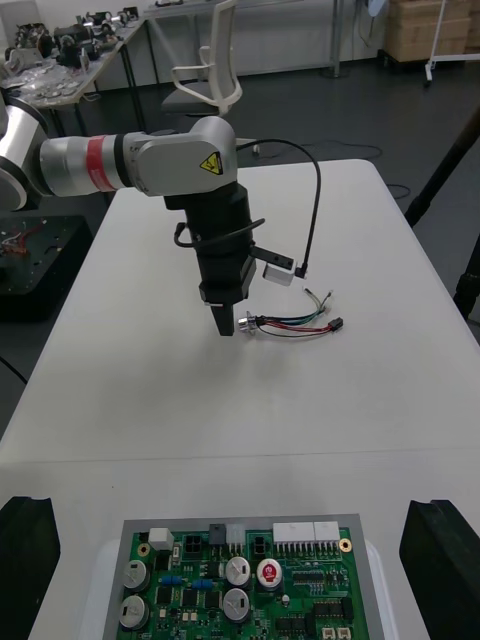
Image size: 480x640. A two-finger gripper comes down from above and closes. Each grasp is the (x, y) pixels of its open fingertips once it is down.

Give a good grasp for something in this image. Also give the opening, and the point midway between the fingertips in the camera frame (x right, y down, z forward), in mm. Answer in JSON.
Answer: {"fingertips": [[161, 514], [163, 570]], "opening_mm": 40, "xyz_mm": [-56, 172, 304]}

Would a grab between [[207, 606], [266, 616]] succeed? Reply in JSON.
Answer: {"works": true}

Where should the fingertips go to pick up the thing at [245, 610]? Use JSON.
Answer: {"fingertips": [[212, 597], [261, 626]]}

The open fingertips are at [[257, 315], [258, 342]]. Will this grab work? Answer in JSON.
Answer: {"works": true}

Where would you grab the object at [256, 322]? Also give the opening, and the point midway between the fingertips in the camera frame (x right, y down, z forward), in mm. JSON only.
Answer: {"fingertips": [[234, 320], [263, 339]], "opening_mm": 69, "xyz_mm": [24, 14, 662]}

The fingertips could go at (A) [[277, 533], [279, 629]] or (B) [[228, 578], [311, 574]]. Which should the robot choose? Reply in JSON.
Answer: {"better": "A", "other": "blocked"}

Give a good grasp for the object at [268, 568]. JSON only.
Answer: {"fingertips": [[254, 534], [288, 624]]}

